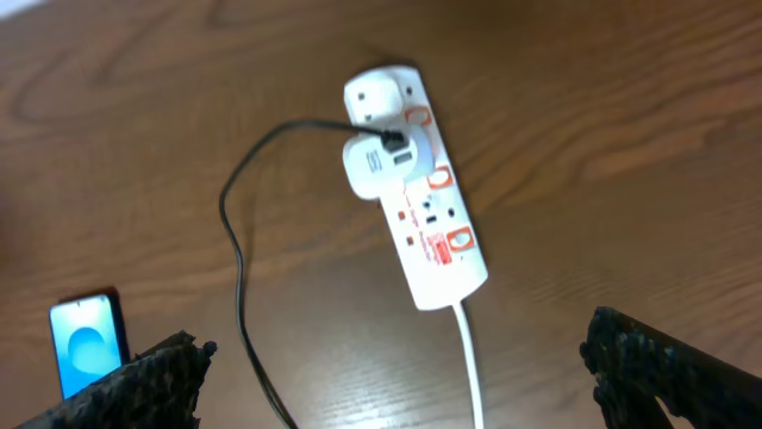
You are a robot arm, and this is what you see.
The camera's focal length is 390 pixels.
nearest to gripper (the phone at 86,317 | the small elongated white power strip at 400,174):
small elongated white power strip
